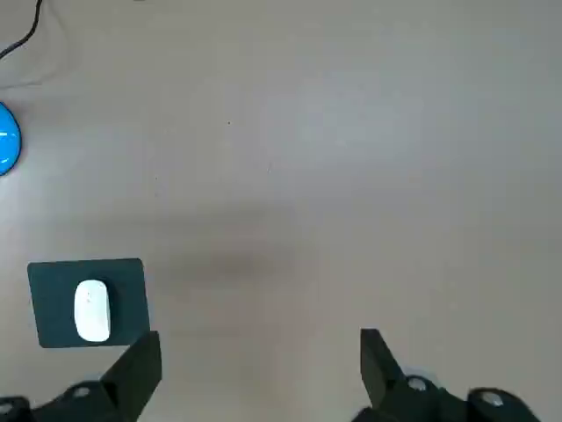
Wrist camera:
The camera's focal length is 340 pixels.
camera-to-pixel (x=360, y=241) distance (inches): 23.1
pixel (x=464, y=370) camera distance (inches): 24.4
lens-to-pixel (x=418, y=139) distance (inches): 22.0
pixel (x=222, y=294) depth (from camera) (inches): 23.9
